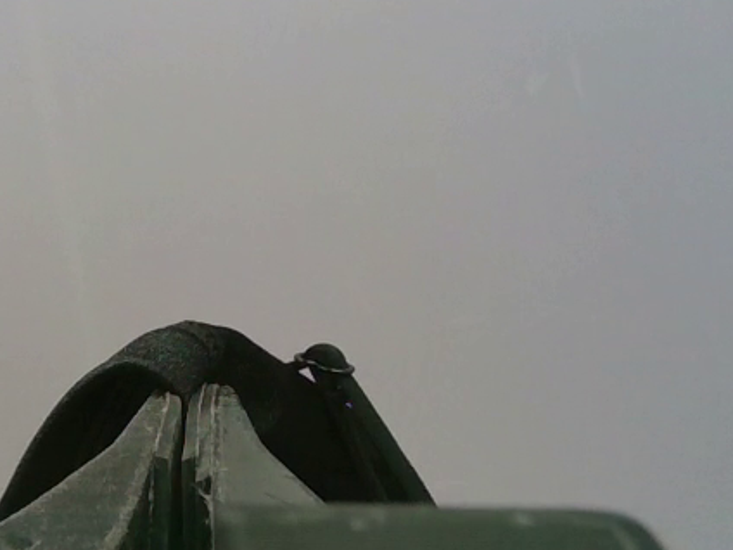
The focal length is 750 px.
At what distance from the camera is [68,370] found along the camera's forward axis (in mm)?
475

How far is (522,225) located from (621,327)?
2.65 inches

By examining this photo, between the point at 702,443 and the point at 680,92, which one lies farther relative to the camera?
the point at 702,443

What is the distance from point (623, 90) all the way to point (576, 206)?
53 millimetres

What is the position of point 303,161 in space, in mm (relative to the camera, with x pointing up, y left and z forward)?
(58, 34, 388)

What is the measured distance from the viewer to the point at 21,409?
0.497 m

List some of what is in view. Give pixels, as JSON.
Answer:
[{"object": "black strap", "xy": [187, 345]}]

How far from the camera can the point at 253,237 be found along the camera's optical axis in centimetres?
41.0

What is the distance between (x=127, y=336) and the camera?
454mm

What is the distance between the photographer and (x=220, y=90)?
0.385 meters

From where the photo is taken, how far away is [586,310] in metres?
0.382

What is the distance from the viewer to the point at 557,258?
0.377 meters

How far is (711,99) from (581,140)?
0.165 ft

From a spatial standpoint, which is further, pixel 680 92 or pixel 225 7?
pixel 225 7

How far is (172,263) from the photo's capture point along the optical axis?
0.428 m

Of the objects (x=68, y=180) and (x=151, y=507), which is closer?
(x=151, y=507)

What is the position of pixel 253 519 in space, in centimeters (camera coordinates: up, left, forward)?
(-1.1, 0.5, 3.4)

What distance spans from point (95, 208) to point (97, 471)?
0.365 meters
